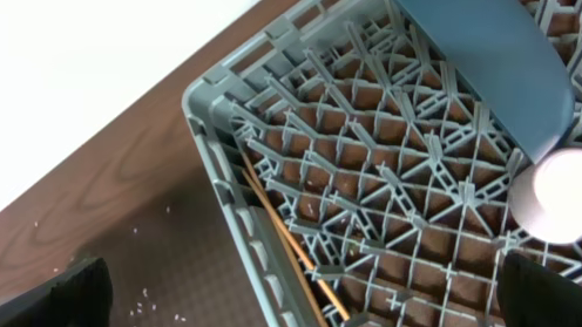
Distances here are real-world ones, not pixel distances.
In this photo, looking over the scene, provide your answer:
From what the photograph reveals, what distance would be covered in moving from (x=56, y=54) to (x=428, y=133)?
1.624 feet

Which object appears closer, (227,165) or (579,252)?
(579,252)

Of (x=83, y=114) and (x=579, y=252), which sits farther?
(x=83, y=114)

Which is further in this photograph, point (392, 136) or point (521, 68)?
point (392, 136)

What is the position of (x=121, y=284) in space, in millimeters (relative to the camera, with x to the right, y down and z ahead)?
(-243, 174, 562)

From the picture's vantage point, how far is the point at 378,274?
0.417 m

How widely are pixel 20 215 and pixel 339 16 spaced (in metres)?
0.657

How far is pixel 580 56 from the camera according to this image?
0.349m

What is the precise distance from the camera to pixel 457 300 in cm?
37.4

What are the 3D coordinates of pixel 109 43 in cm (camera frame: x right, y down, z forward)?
(-25.7, -17.0, 54.0)

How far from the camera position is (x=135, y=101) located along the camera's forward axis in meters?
0.651

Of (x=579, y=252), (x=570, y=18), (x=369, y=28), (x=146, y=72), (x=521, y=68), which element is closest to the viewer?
(x=521, y=68)

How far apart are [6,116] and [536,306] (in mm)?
682

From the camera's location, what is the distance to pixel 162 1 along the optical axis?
52.2 cm

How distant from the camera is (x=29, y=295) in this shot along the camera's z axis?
0.073 meters

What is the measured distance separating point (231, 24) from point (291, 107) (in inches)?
8.05

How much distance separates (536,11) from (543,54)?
0.225 metres

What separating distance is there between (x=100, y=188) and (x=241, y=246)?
36.3 cm

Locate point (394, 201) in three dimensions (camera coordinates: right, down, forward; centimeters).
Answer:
(11.5, 4.1, 42.0)

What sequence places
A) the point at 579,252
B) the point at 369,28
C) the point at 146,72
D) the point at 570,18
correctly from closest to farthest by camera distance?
1. the point at 579,252
2. the point at 570,18
3. the point at 369,28
4. the point at 146,72

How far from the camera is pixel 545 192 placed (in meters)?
0.281

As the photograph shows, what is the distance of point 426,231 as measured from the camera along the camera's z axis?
0.402m

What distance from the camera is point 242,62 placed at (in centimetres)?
47.1
